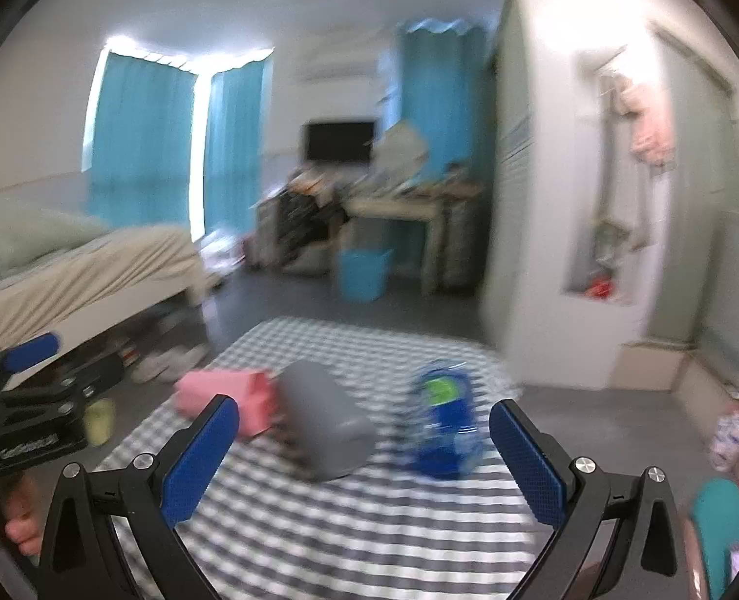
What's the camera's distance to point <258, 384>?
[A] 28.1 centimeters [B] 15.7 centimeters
[A]
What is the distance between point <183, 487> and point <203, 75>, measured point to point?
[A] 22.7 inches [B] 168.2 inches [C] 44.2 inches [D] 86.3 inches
[B]
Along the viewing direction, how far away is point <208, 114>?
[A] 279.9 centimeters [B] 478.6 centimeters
[A]
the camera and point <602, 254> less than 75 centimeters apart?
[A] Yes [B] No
[B]
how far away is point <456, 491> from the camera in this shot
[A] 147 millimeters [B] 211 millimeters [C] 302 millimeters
[B]
